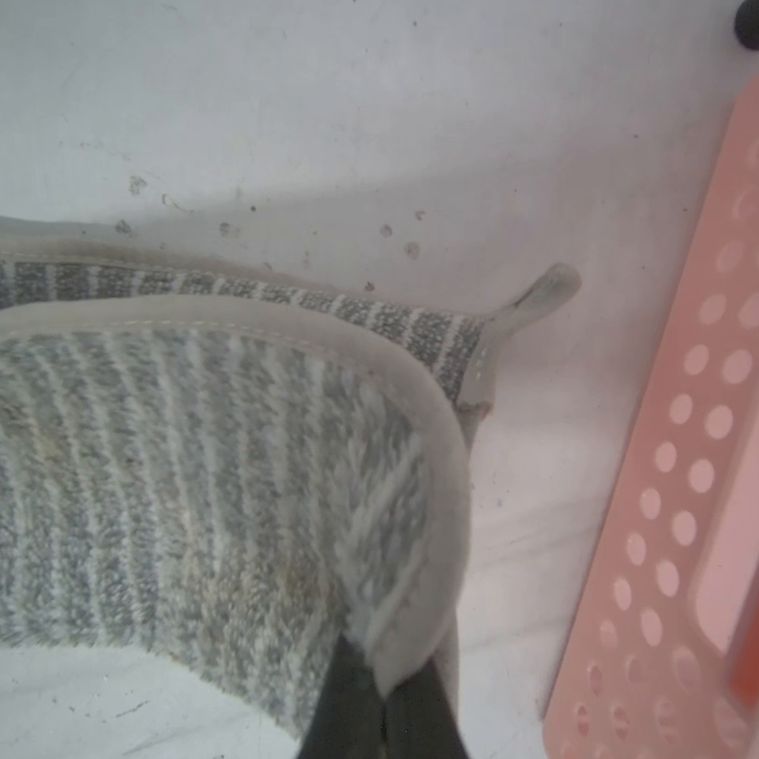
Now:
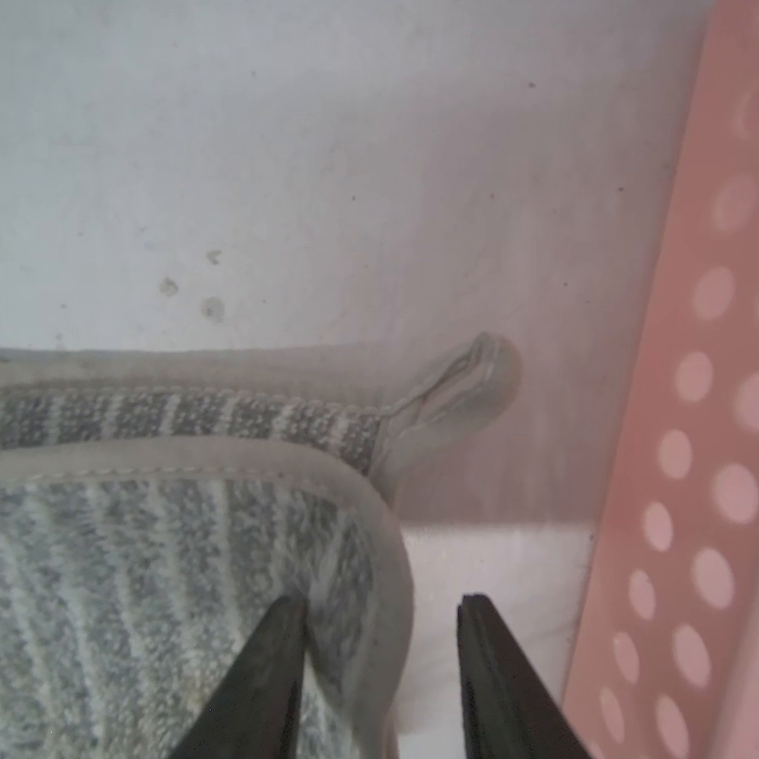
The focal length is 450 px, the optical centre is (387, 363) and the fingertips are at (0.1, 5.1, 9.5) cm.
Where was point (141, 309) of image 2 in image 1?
[365, 242]
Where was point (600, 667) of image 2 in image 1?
[628, 519]
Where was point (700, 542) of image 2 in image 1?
[711, 405]
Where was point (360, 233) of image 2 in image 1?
[515, 213]
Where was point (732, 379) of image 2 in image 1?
[738, 302]
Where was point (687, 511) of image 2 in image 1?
[703, 391]
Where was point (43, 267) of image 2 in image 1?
[307, 205]
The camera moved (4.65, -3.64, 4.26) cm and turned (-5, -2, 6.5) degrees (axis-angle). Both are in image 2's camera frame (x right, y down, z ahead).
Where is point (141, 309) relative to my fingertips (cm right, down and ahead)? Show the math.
Same point in image 1: (365, 242)
Lens distortion: small
Corrected for the turn = (365, 242) rotated by (5, 2, -6.5) degrees = (364, 202)
Shift in x = 364 - 141 = 223 px
Pixels from centre = 364 - 387 = -23 px
Depth = (focal length * move right - pixels from centre * move ahead) / shift = (450 * 4.65 - (-23) * 4.26) / 223 = (2092.5 - (-97.98)) / 223 = 2190.48 / 223 = 9.8 cm
Right of the camera = (x - centre x) * depth / focal length = (141 - 387) * 9.8 / 450 = -5.4 cm
Down from the camera = (y - centre y) * depth / focal length = (309 - 363) * 9.8 / 450 = -1.2 cm
Offset = (right, down, depth) - fingertips = (-5.4, -1.2, 9.8) - (0.1, 5.1, 9.5) = (-5.5, -6.3, 0.3) cm
Between the fingers? no
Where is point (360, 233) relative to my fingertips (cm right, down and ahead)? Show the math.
Same point in image 1: (515, 213)
Lens distortion: small
Corrected for the turn = (515, 213) rotated by (5, 2, -6.5) degrees = (516, 151)
Shift in x = 516 - 360 = 156 px
Pixels from centre = 516 - 387 = 129 px
Depth = (focal length * move right - pixels from centre * move ahead) / shift = (450 * 4.65 - 129 * 4.26) / 156 = (2092.5 - 549.54) / 156 = 1542.96 / 156 = 9.9 cm
Right of the camera ≈ -0.6 cm
Down from the camera ≈ -2.7 cm
Offset = (right, down, depth) - fingertips = (-0.6, -2.7, 9.9) - (0.1, 5.1, 9.5) = (-0.7, -7.8, 0.4) cm
Between the fingers? no
